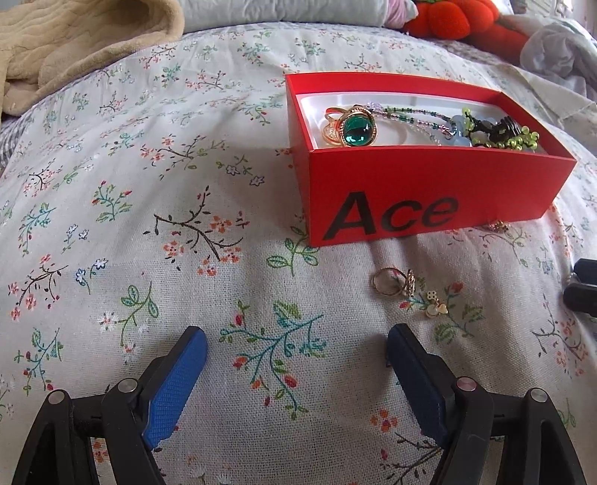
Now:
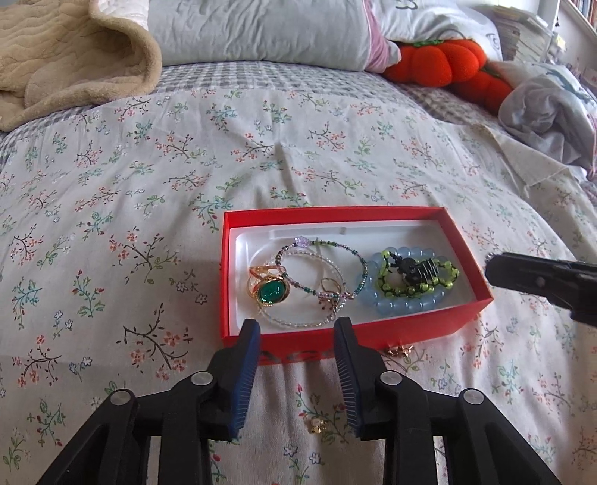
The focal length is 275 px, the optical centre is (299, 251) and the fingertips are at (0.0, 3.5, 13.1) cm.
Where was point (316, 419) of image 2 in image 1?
[425, 309]
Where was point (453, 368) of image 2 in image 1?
[550, 253]
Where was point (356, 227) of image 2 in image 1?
[425, 99]
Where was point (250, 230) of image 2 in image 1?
[316, 95]
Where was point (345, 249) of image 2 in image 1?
[422, 113]
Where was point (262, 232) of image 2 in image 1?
[329, 97]
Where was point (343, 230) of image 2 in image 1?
[413, 101]
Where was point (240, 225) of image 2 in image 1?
[304, 90]
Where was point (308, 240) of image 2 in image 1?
[380, 106]
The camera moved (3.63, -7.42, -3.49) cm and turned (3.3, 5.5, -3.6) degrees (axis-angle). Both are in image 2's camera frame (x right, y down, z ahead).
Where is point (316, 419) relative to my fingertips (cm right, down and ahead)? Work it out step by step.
In image 1: (425, 309)
Lens distortion: too large to triangulate
Estimated depth ≈ 15.7 cm
Right of the camera ≈ 1.1 cm
Down from the camera ≈ 11.1 cm
Offset = (right, down, depth) - fingertips = (1.1, 11.1, 15.7) - (0.0, 3.5, 13.1) = (1.1, 7.6, 2.6) cm
Is that point where the fingertips would close? no
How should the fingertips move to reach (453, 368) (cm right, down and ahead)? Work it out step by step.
In image 1: (550, 253)
Lens distortion: too large to triangulate
Estimated depth ≈ 17.9 cm
Right of the camera ≈ 12.3 cm
Down from the camera ≈ 9.3 cm
Offset = (right, down, depth) - fingertips = (12.3, 9.3, 17.9) - (0.0, 3.5, 13.1) = (12.3, 5.8, 4.8) cm
Is that point where the fingertips would close? no
